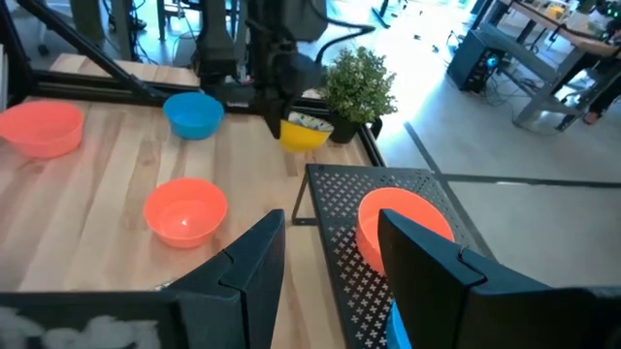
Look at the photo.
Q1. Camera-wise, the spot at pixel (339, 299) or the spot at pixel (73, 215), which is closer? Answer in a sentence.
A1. Between the spot at pixel (339, 299) and the spot at pixel (73, 215), the one closer to the camera is the spot at pixel (339, 299).

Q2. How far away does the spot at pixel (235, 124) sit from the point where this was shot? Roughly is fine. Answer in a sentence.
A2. Along the camera's viewing axis, the spot at pixel (235, 124) is 29 in out.

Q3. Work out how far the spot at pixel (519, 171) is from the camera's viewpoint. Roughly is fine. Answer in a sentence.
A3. The estimated depth of the spot at pixel (519, 171) from the camera is 102 in.

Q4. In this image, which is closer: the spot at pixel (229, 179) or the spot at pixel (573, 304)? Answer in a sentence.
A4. Looking at the spot at pixel (229, 179) and the spot at pixel (573, 304), what sits nearer the lens is the spot at pixel (573, 304).

